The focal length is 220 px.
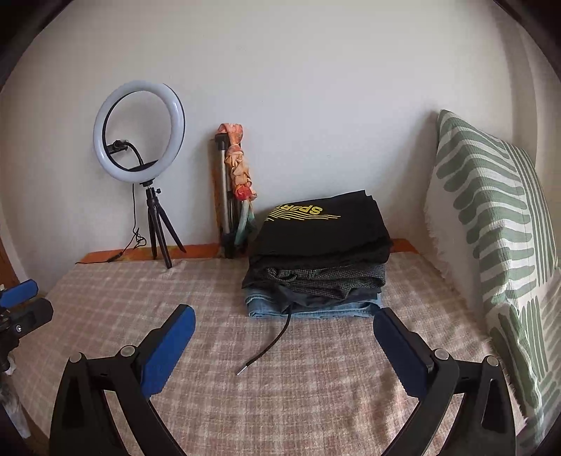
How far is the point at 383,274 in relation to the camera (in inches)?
13.05

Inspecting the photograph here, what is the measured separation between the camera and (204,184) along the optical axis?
522mm

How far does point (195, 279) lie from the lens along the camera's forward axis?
0.46 metres

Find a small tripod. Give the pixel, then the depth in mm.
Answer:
[139,135], 431 mm

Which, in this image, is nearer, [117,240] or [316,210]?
[316,210]

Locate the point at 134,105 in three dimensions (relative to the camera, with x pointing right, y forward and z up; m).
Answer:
(-0.396, 0.384, 0.365)

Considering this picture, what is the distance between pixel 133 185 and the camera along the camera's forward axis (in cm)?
50.8

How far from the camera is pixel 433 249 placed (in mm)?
463

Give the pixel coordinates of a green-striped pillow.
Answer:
(498, 218)

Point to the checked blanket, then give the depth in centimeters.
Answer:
(123, 298), 39.0 centimeters

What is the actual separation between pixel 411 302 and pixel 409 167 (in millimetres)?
369

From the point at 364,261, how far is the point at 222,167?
1.132 feet

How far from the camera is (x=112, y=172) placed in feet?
1.24

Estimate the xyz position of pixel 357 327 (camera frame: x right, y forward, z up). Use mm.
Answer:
(128, 337, -145)

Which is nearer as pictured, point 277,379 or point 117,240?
point 277,379

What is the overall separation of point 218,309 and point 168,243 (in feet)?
1.15

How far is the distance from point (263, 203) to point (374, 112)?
37.8 centimetres

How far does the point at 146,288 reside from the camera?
428 millimetres

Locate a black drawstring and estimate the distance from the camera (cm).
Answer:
[270, 346], 31.1 cm

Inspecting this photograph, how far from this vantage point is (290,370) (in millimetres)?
276

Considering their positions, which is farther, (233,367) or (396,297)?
(396,297)
